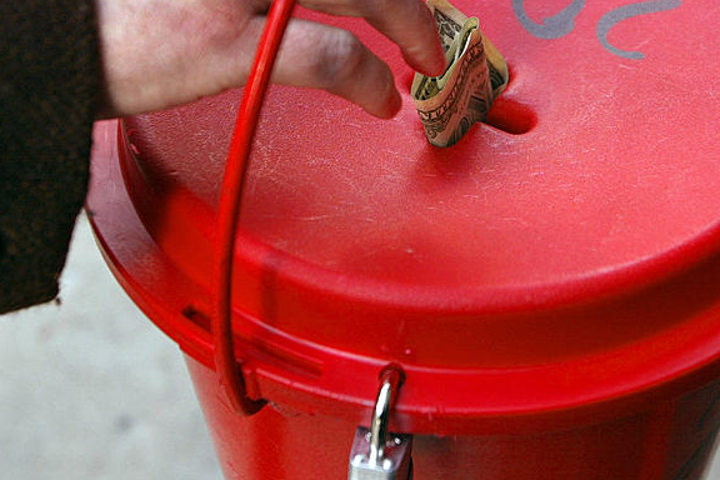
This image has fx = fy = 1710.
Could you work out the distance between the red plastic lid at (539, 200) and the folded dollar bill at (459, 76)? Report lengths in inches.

Around 2.0 in.

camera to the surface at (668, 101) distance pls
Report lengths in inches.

Around 23.5 in.

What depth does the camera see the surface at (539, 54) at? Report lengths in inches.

Around 24.7 in.

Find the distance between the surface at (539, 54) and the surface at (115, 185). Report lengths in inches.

Around 6.3 in.

